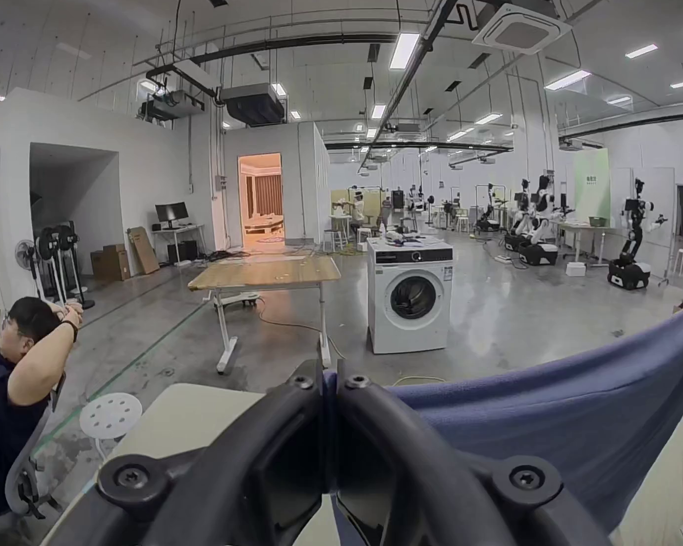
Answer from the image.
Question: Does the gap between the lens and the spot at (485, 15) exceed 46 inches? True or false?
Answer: True.

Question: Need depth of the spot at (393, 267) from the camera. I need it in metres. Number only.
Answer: 1.979

